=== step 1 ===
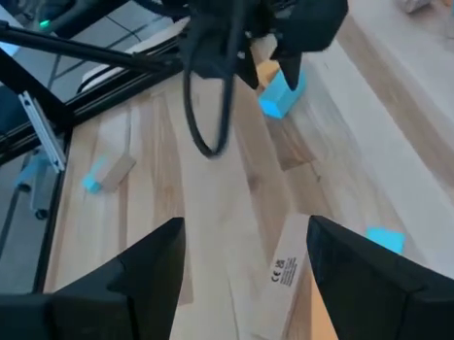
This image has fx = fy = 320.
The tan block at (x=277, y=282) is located 8.1 inches from the end effector's fingertips.
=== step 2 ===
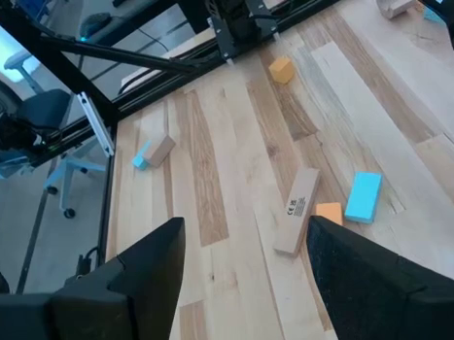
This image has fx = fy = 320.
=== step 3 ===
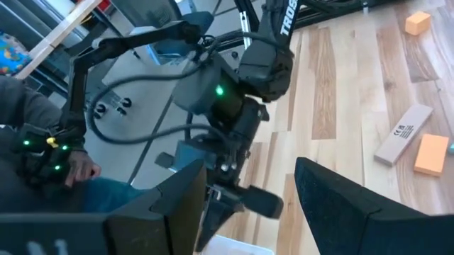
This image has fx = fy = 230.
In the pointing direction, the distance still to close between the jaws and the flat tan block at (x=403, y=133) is 10.0 inches.
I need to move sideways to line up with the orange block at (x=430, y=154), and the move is 11.4 inches right.
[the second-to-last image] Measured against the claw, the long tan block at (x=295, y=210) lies right.
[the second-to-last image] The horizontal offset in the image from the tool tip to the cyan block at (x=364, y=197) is 6.5 inches right.
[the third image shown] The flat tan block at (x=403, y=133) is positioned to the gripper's right.
